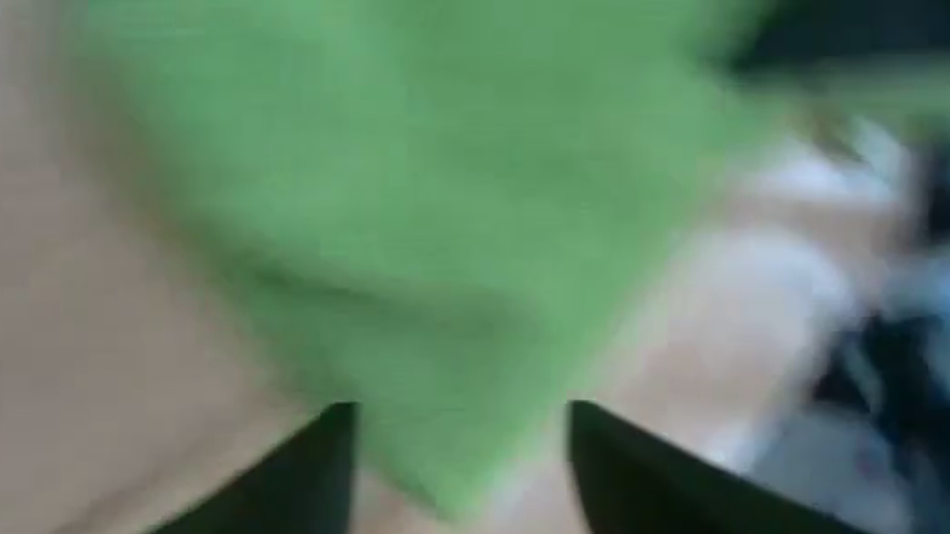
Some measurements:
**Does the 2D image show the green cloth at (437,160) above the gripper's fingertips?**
yes

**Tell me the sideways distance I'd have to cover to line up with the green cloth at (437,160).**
left: 0.4 cm

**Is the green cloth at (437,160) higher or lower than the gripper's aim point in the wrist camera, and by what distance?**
up: 4.4 cm

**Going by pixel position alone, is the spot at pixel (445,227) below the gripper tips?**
no

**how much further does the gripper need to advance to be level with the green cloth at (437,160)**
roughly 7.1 cm

